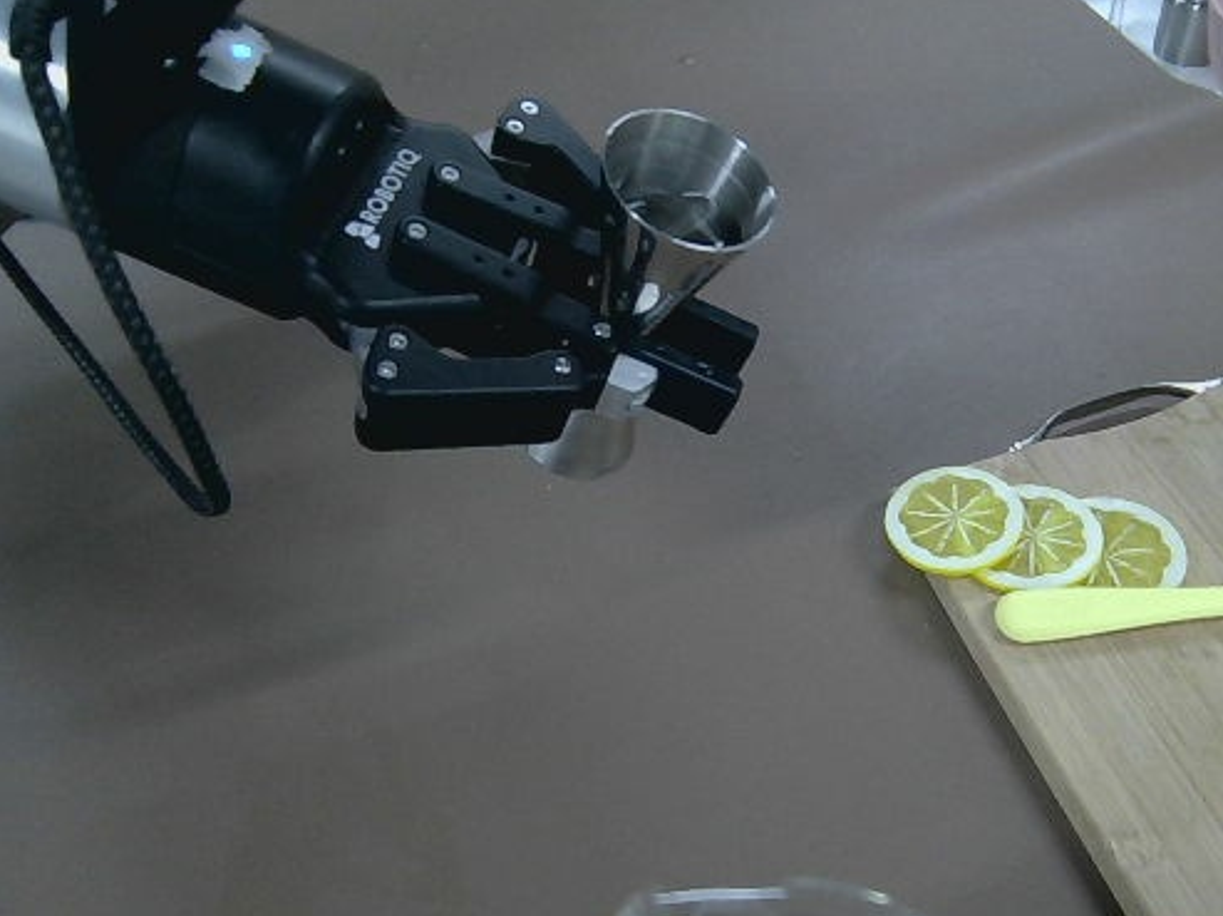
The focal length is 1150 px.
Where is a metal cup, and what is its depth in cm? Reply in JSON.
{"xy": [695, 194], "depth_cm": 33.2}
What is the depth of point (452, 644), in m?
0.505
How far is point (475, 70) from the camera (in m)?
0.819
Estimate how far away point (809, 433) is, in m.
0.564
